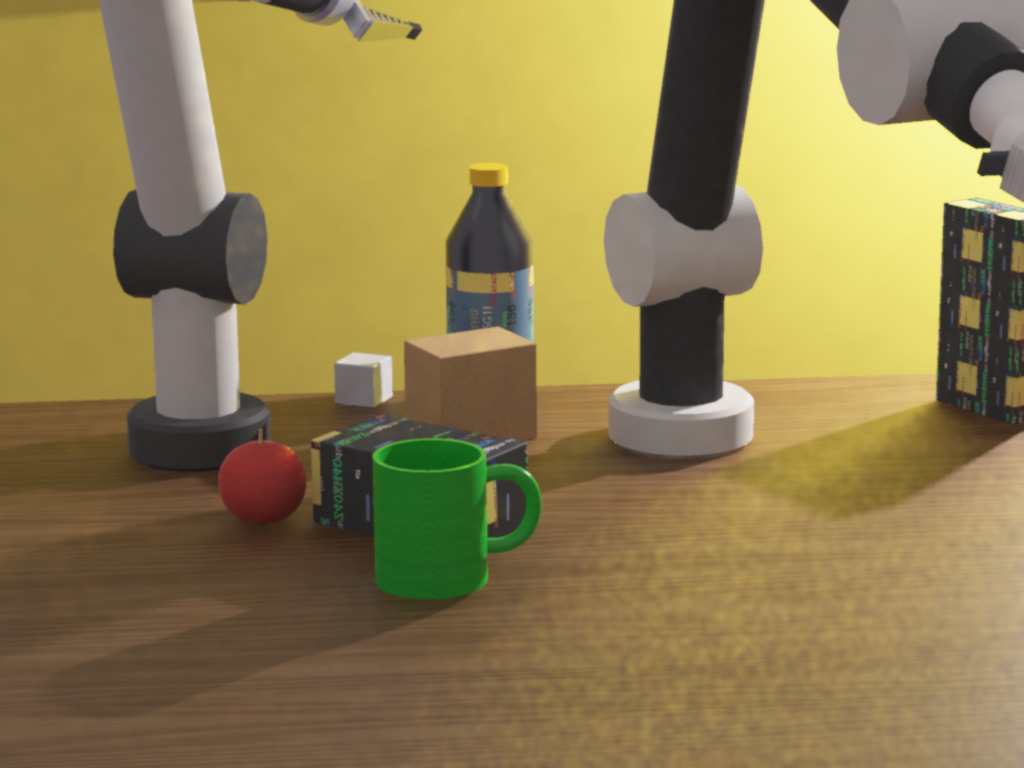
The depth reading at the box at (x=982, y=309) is 6.5ft.
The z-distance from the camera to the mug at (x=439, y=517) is 5.3ft.
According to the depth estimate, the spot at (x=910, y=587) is 5.4ft from the camera.
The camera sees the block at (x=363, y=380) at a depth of 6.7ft.
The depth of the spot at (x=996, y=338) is 6.5ft.
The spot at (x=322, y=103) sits 7.8ft from the camera.
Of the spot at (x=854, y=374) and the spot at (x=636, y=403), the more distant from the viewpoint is the spot at (x=854, y=374).
